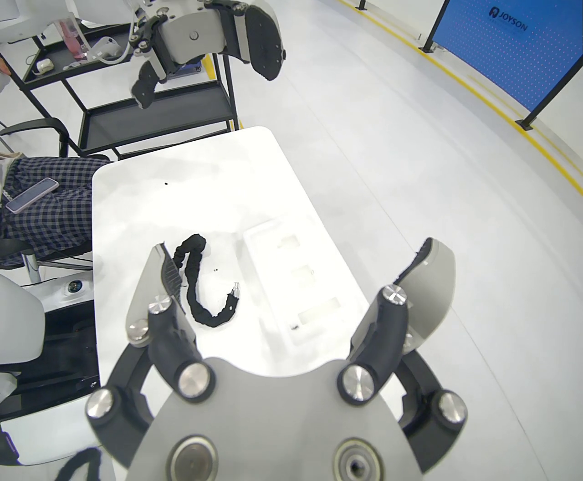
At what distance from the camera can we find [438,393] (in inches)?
2.62

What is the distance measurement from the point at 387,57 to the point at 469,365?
2.935 metres

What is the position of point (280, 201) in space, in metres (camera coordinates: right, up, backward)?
(-0.014, 0.087, -0.633)

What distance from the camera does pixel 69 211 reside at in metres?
0.642

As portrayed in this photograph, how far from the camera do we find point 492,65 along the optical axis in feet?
6.465

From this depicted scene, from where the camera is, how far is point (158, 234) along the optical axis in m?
0.574

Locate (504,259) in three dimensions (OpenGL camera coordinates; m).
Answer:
(1.351, -0.173, -1.235)

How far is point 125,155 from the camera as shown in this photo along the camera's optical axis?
4.254 feet

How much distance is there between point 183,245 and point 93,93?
2.310 meters

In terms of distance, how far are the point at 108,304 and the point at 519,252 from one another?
2050mm

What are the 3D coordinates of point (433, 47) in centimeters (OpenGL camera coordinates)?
(192.3, 236.6, -255.9)

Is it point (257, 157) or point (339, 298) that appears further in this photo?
point (257, 157)

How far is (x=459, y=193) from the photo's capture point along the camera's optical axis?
145.6 cm

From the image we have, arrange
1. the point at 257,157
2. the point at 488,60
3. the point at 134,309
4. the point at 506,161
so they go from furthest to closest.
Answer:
the point at 488,60, the point at 506,161, the point at 257,157, the point at 134,309

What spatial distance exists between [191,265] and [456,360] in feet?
4.167

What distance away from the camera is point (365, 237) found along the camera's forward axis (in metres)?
1.269

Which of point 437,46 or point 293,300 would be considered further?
point 437,46

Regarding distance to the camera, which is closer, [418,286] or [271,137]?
[418,286]

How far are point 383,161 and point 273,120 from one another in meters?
0.893

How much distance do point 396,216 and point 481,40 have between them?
2.394 meters

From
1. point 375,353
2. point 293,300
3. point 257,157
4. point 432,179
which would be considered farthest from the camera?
point 432,179

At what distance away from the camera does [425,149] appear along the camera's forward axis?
1.641 meters

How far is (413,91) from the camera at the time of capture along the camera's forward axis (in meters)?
2.016
